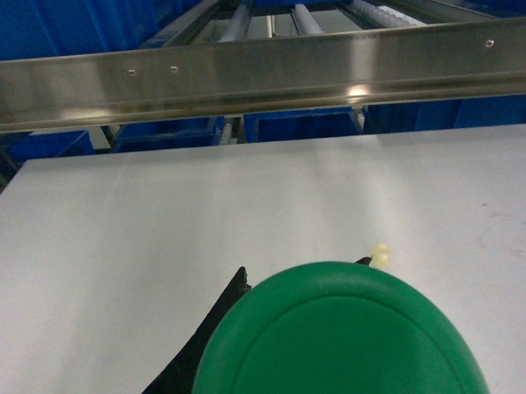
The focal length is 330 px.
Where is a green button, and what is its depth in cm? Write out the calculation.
Location: (341, 332)
Edge pixels: (216, 327), (454, 327)
Span in the image = 454 − 216 = 238 px
Physical span ≈ 5.5 cm
Distance = focal length × physical span ÷ span in the image = 330 × 5.5 ÷ 238 = 7.6 cm
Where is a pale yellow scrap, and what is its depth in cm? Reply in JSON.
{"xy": [379, 254], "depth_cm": 39.9}
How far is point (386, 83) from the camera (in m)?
0.45
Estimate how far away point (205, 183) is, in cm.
50.9
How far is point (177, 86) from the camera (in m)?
0.45
